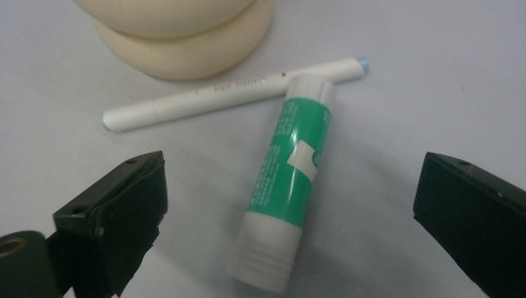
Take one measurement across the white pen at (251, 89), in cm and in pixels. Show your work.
True size ≈ 14.4 cm
Opposite edges: (104, 122), (368, 64)
Apparent size = √((368 − 104)² + (122 − 64)²) = 270 px
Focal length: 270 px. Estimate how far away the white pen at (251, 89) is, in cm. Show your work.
Depth = focal length × true size / apparent size = 270 × 14.4 / 270 = 14.4 cm
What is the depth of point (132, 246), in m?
0.070
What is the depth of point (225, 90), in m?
0.142
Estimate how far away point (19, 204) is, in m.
0.133
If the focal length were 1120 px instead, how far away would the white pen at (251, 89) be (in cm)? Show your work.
Depth = focal length × true size / apparent size = 1120 × 14.4 / 270 = 59.7 cm
